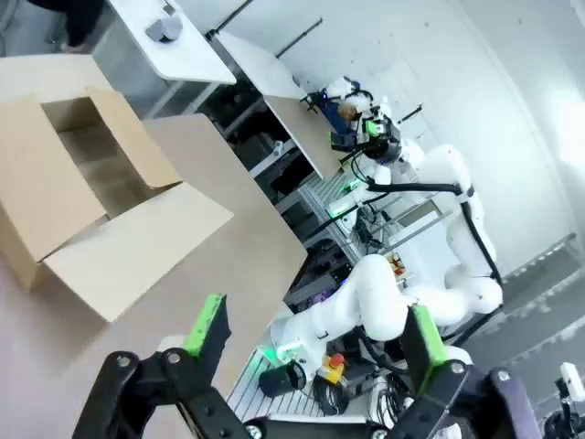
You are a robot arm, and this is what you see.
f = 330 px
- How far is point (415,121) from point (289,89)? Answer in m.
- They're about 1.46 meters apart.
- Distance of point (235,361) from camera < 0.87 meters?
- Yes
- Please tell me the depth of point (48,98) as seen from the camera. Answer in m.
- 0.43 meters from the camera.
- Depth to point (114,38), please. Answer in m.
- Around 1.32 meters.
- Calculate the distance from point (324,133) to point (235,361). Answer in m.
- It comes to 1.88 meters.
